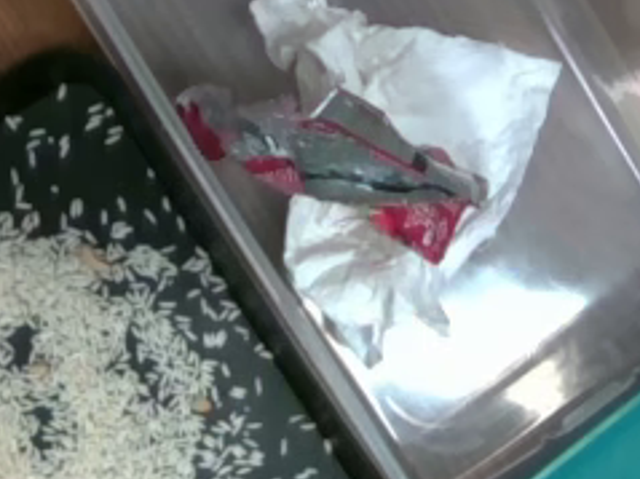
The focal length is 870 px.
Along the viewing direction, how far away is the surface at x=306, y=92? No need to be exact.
299 mm

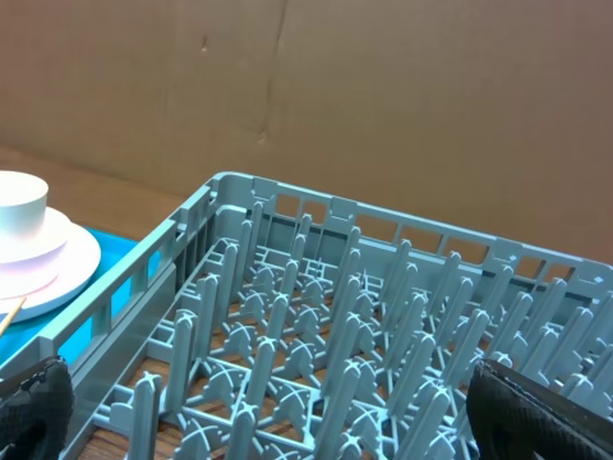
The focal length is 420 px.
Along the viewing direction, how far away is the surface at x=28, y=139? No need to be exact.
661 mm

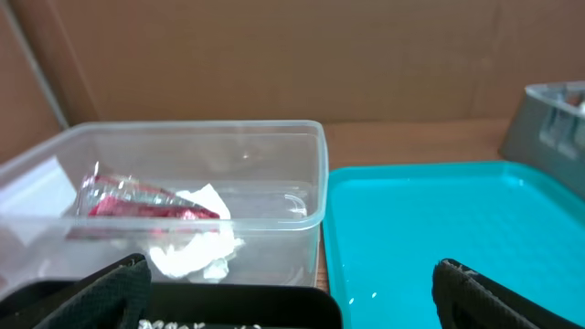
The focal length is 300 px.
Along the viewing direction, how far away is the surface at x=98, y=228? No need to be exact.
214 mm

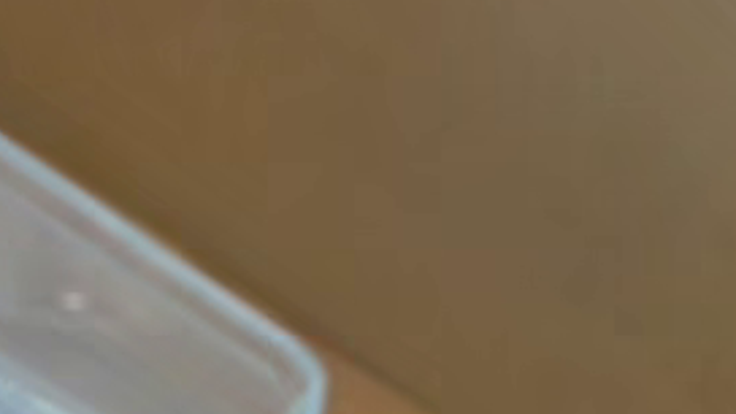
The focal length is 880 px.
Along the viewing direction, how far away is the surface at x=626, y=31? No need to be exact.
572 mm

